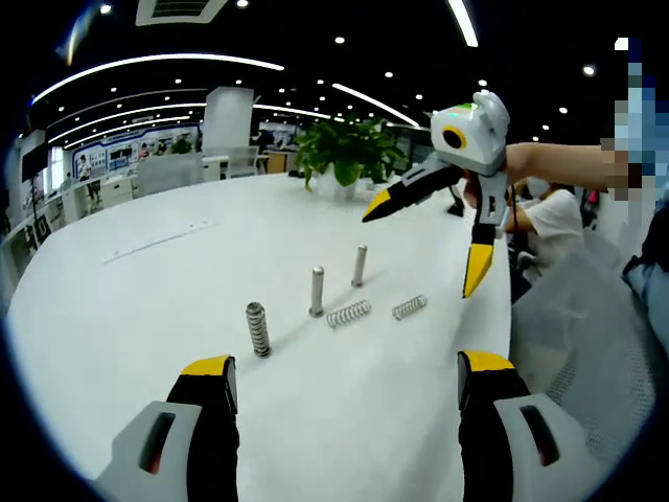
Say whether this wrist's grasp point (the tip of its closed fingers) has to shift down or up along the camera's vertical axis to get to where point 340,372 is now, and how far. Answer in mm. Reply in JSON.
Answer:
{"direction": "down", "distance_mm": 50}

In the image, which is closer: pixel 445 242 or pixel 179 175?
pixel 445 242

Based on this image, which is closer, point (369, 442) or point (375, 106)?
point (369, 442)

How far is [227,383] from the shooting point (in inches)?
2.98

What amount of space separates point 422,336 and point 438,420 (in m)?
0.11

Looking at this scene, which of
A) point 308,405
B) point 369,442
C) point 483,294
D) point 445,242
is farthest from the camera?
point 445,242

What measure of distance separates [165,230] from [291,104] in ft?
20.70

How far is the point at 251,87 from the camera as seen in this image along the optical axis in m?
4.00

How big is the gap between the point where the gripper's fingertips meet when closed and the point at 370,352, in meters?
0.10

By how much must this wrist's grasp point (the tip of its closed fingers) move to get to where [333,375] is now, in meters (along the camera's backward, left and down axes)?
(-0.061, 0.012, 0.051)

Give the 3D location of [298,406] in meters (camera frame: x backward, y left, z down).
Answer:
(-0.144, 0.036, 0.122)

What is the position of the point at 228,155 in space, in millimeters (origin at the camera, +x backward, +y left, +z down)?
(-2437, 1515, -1295)

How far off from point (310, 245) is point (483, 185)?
0.30m

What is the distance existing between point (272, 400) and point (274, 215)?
0.46 m

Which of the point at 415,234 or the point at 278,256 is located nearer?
the point at 278,256

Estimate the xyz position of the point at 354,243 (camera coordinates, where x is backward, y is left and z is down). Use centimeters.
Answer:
(-43.5, -2.3, -2.0)

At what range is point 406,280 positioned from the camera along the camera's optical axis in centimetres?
33.4

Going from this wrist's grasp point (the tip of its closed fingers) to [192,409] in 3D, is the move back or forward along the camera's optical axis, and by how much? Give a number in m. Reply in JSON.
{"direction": "back", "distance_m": 0.064}

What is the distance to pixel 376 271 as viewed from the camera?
0.35m

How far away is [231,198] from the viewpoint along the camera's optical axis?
2.147 ft

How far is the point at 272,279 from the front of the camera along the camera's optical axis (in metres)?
0.29

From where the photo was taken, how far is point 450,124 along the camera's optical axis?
0.17m

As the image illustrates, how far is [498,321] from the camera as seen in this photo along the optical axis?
0.25 metres

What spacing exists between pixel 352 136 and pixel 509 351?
0.63 metres

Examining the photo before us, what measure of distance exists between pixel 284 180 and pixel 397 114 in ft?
19.02

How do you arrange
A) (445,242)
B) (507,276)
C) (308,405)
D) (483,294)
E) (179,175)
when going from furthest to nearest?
(179,175) > (445,242) > (507,276) > (483,294) > (308,405)

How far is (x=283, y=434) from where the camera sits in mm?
119
